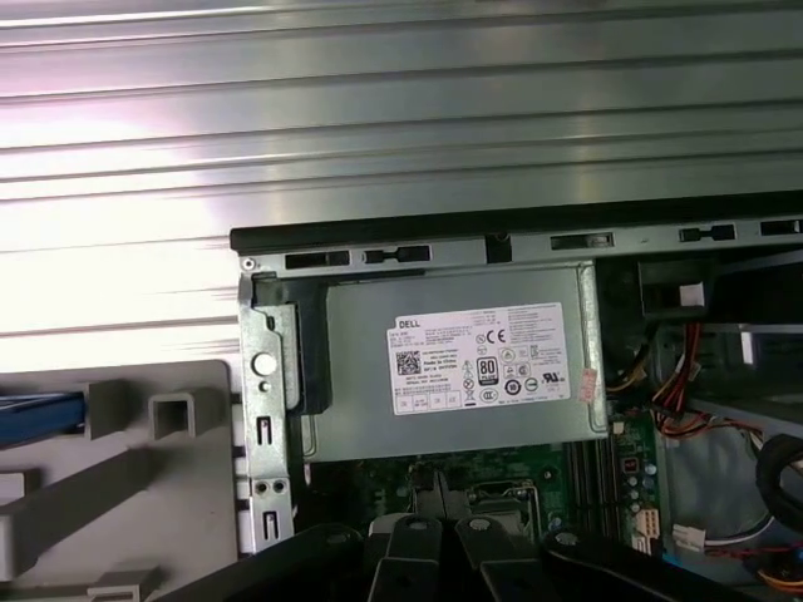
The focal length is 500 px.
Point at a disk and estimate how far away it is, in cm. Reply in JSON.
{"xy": [38, 415], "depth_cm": 28.6}
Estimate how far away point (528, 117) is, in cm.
38.1
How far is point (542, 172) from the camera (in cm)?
38.0
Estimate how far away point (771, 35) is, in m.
0.386
